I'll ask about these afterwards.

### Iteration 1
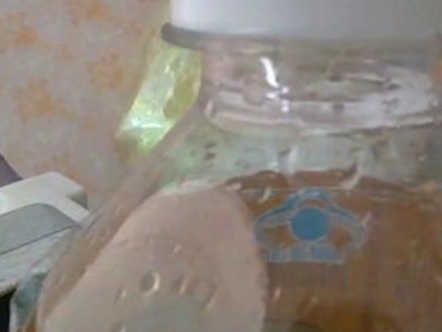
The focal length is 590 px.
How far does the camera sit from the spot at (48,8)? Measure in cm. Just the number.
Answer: 78.5
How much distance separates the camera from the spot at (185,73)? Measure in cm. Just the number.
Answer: 51.5
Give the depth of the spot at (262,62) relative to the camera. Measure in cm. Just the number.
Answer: 7.2
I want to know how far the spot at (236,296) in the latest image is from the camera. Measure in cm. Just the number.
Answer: 6.3

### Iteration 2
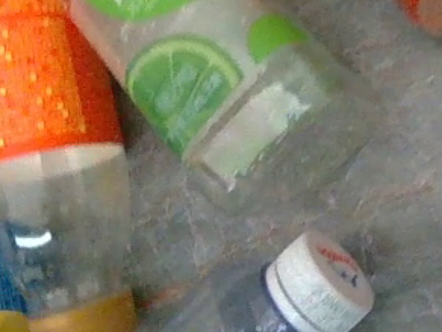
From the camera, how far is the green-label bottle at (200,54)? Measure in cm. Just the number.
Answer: 18.1

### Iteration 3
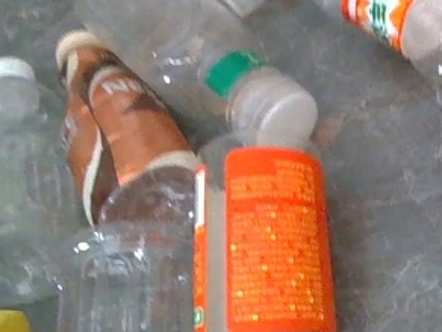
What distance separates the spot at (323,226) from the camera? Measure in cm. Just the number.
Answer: 25.1
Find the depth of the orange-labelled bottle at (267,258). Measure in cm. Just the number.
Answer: 23.3
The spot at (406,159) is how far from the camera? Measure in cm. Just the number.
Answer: 28.1
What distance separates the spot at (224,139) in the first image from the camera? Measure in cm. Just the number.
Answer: 7.7
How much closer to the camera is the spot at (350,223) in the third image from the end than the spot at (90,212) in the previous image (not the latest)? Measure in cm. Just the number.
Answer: 17.4

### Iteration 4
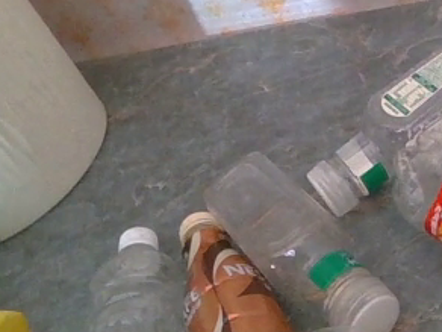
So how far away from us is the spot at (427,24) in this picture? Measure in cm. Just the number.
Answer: 53.3

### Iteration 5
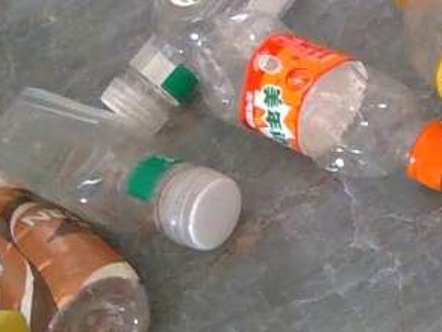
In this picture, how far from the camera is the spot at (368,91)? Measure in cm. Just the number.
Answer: 27.8

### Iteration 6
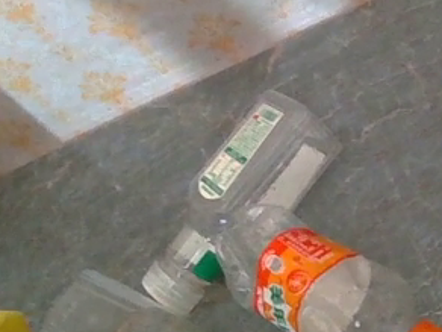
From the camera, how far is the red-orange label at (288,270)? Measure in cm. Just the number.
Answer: 33.2
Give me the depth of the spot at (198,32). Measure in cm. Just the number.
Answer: 57.8
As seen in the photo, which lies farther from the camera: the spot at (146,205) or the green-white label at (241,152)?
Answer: spot at (146,205)
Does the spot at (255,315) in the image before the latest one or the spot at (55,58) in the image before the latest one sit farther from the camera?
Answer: spot at (55,58) in the image before the latest one
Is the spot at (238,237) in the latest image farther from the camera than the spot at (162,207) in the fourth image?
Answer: nope
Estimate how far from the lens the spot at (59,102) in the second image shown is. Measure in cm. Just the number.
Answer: 22.8
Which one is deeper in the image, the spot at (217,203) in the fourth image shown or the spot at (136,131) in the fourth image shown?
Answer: spot at (136,131) in the fourth image shown
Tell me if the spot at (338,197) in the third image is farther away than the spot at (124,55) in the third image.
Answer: nope
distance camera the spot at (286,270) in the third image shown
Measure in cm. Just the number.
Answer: 23.2
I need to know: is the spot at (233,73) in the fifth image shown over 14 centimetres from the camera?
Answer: yep
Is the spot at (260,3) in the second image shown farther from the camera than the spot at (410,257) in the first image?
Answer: yep
